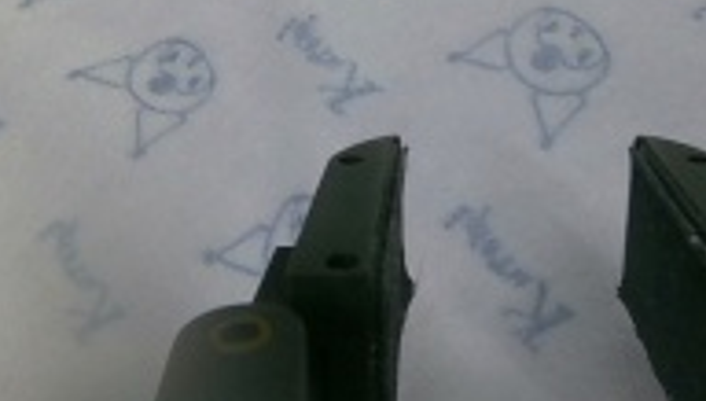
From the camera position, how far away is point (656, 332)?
3.48 inches

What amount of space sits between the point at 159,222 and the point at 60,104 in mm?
40

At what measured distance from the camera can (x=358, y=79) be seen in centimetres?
15.8

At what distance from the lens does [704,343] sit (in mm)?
74

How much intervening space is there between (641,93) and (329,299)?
91 mm

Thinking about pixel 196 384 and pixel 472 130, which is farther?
pixel 472 130

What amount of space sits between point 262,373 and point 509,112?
94 mm

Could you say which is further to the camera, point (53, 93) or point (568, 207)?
point (53, 93)

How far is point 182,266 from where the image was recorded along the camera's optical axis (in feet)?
0.495

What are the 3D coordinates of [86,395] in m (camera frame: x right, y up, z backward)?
(-0.045, -0.033, -0.145)

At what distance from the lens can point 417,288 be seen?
135 millimetres

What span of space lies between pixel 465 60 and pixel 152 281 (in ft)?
0.235

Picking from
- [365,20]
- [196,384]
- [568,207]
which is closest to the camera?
[196,384]

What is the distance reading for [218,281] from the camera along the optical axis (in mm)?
147

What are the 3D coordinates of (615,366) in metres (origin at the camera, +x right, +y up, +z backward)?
(0.041, -0.025, -0.121)

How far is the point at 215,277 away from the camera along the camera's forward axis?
14.7 cm

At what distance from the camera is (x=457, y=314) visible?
13.2 cm

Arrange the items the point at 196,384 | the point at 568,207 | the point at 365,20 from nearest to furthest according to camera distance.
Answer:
the point at 196,384 < the point at 568,207 < the point at 365,20

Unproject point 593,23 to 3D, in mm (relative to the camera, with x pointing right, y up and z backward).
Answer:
(47, 34, -149)

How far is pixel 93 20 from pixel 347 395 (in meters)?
0.137

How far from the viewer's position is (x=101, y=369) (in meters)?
0.147

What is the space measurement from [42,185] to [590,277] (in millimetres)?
109

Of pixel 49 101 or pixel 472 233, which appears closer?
pixel 472 233
